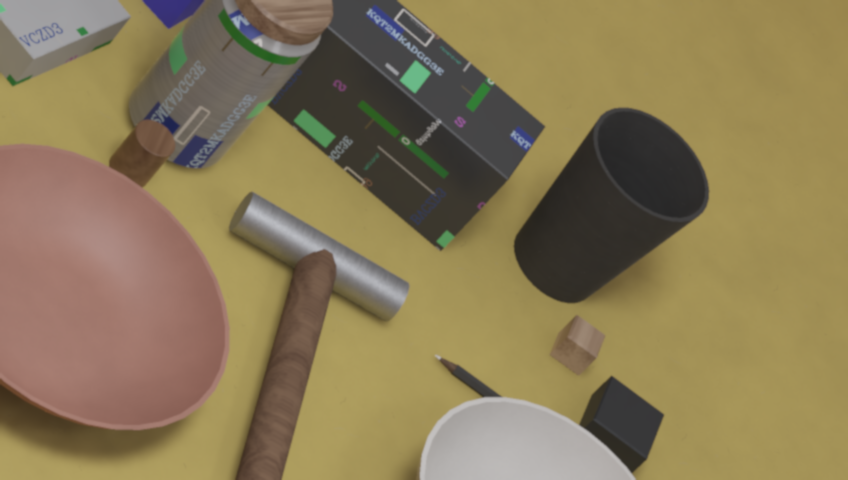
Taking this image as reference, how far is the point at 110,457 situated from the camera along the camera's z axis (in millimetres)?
1890

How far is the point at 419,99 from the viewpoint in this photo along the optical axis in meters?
2.091

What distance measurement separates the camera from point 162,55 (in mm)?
2036

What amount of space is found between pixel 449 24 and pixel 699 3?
0.249 metres

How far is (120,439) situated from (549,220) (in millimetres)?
365

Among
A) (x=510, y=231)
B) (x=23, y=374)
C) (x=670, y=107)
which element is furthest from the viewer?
(x=670, y=107)

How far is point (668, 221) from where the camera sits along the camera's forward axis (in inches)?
82.84

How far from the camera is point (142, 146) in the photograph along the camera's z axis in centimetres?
200.0

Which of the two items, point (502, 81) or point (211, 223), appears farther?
point (502, 81)

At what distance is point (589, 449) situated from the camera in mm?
2036

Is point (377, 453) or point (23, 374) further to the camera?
point (377, 453)

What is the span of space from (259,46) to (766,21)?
24.15 inches

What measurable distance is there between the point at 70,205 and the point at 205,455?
16.3 centimetres

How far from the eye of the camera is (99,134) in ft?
6.678

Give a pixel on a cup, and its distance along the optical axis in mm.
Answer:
[611,205], 2103 mm

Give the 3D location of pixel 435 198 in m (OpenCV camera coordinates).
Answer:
(0.007, -0.025, 2.121)

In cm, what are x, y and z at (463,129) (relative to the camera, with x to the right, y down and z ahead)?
(2.4, -6.7, 209.7)

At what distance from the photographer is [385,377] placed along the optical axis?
2.048 meters
